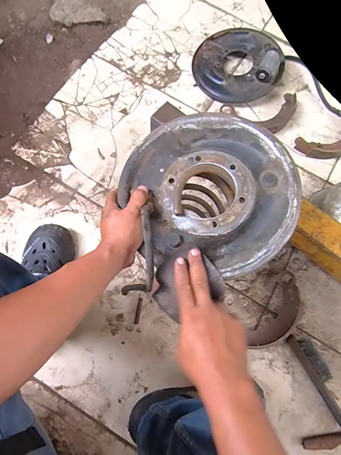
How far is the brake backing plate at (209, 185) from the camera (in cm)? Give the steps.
Edge pixels: (117, 196), (302, 196)
Actual size ~ 28.3 cm
Size in the image = 302 - 117 = 185 px
Focal length ~ 270 px
Distance from the camera = focal length * actual size / size in the image = 270 * 28.3 / 185 = 41.3 cm
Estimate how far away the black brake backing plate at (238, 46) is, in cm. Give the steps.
Edge pixels: (191, 64), (285, 64)
Actual size ~ 27.9 cm
Size in the image = 285 - 191 = 94 px
Distance from the camera = focal length * actual size / size in the image = 270 * 27.9 / 94 = 80.1 cm
